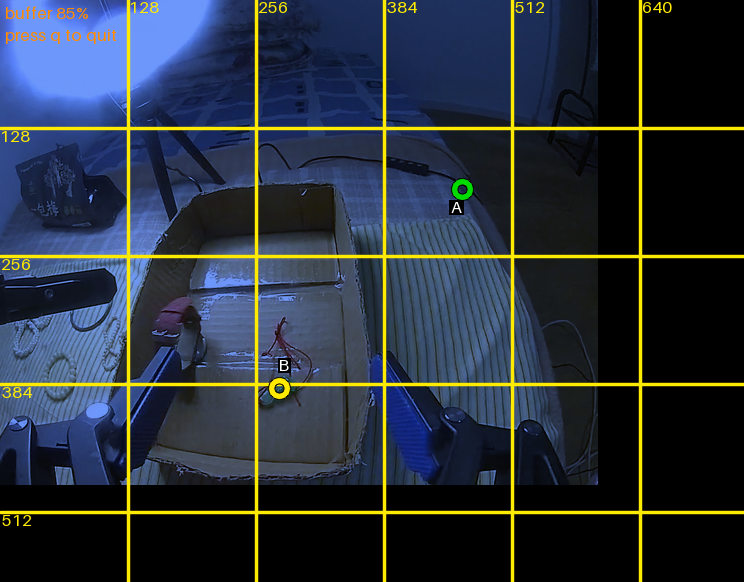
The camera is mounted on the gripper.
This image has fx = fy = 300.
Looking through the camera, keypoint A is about 15.5 in away.
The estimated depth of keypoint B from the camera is 8.4 in.
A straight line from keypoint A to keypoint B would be 14.5 in long.
